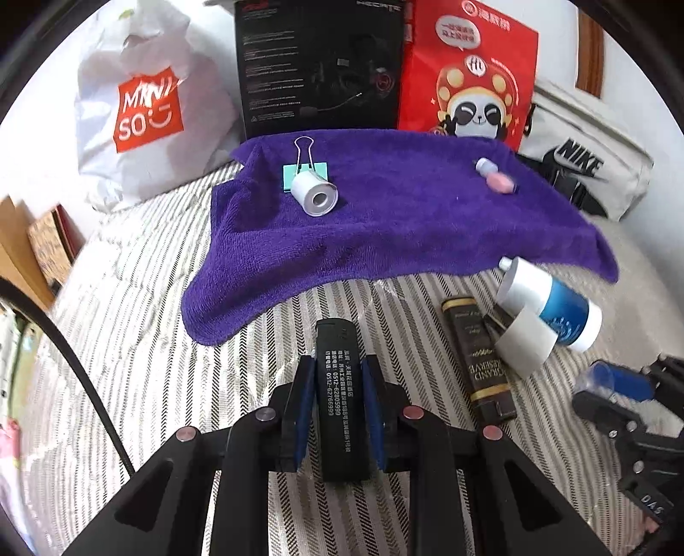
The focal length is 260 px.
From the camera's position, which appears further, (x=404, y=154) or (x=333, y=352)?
(x=404, y=154)

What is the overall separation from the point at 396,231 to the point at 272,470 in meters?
0.13

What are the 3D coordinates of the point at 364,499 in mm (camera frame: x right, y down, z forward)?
(11, 86, 87)

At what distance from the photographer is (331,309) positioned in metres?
0.15

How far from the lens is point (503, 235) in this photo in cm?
14.7

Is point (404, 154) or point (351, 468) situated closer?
point (351, 468)

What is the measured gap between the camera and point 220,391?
4.67 inches

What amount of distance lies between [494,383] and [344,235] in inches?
4.35

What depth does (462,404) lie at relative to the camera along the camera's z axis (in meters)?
0.11

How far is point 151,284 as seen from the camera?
0.17 meters

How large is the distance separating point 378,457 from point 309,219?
0.564 feet

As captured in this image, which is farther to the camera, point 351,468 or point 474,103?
point 474,103

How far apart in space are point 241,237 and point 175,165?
0.21 meters

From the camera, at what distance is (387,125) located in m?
0.30

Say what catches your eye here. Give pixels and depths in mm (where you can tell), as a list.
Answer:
- white tape roll [314, 194]: 186 mm
- black box [320, 68]
- white shopping bag [145, 106]
- black lighter [337, 397]: 109 mm

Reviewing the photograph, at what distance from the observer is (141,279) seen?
0.560 feet

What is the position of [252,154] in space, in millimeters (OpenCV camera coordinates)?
(-84, -140, 221)

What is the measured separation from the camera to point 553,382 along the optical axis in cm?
11.3
